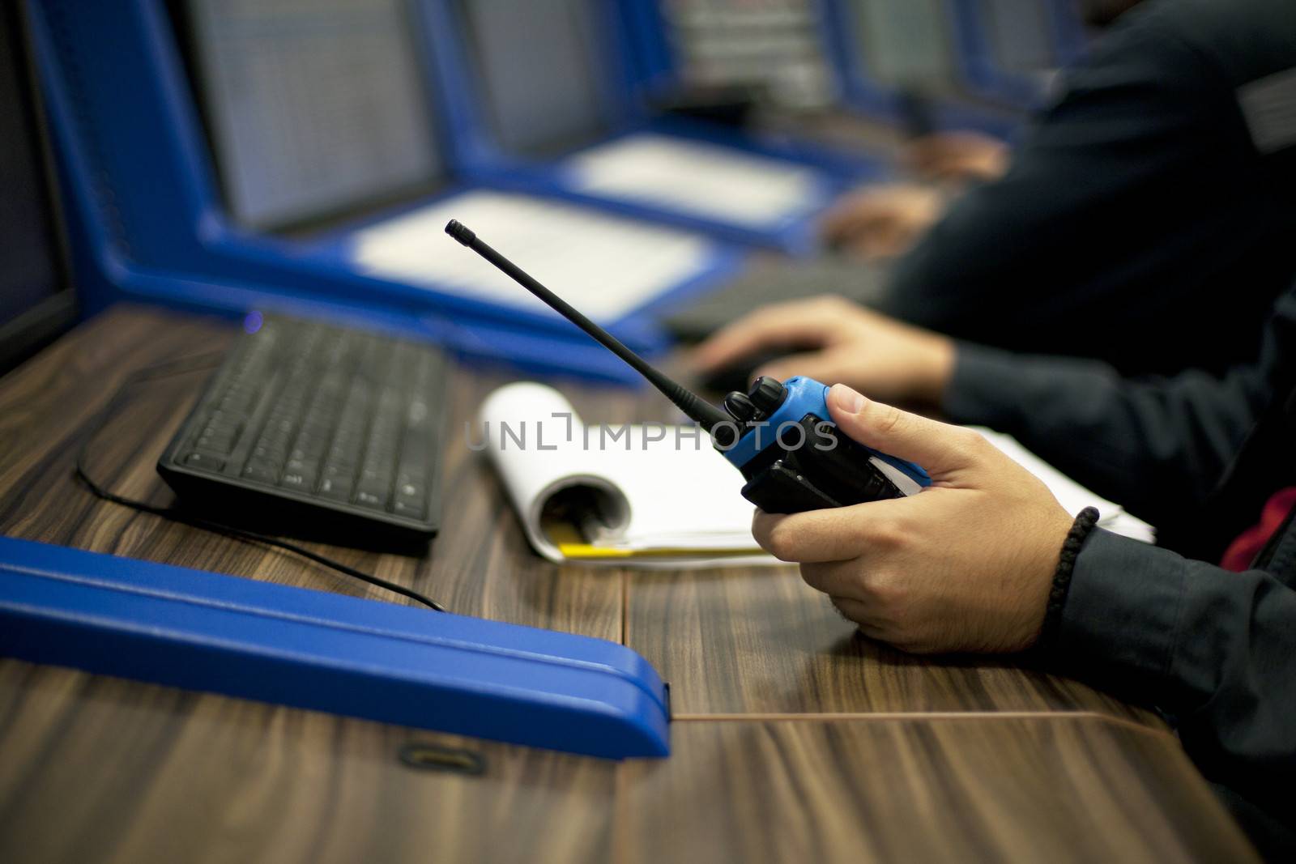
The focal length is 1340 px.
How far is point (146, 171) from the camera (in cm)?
88.4
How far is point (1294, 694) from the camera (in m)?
0.594
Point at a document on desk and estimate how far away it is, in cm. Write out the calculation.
Pixel: (654, 486)
Opposite edges: (473, 444), (1147, 527)
Apparent span = sqrt((1147 - 473)^2 + (527 - 444)^2) = 679 px
Real span: about 35.5 cm
Distance from the camera = focal length * real span / apparent span = 1340 * 35.5 / 679 = 70.1 cm
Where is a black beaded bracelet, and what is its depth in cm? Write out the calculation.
Pixel: (1067, 570)
Opposite edges: (1041, 644), (1088, 507)
Apparent span = sqrt((1088 - 1041)^2 + (644 - 507)^2) = 145 px
Real span: about 6.6 cm
Distance from the camera = focal length * real span / apparent span = 1340 * 6.6 / 145 = 61.0 cm
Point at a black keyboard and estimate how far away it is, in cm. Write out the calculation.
Pixel: (317, 434)
Opposite edges: (172, 442), (441, 429)
Apparent span = sqrt((441 - 172)^2 + (442 - 429)^2) = 269 px
Real span: about 13.6 cm
Distance from the camera = focal length * real span / apparent span = 1340 * 13.6 / 269 = 67.7 cm
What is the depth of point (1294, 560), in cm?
65.2
